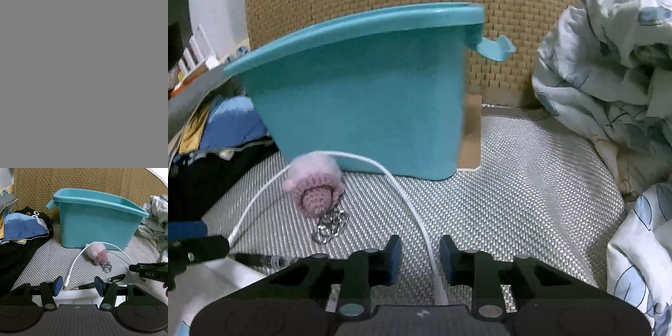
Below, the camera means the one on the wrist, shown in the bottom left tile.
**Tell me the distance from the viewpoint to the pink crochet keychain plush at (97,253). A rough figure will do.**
about 0.23 m

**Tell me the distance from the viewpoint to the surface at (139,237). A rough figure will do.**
about 0.40 m

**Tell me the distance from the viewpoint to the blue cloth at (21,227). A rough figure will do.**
about 0.24 m

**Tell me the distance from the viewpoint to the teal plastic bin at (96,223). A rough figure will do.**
about 0.23 m

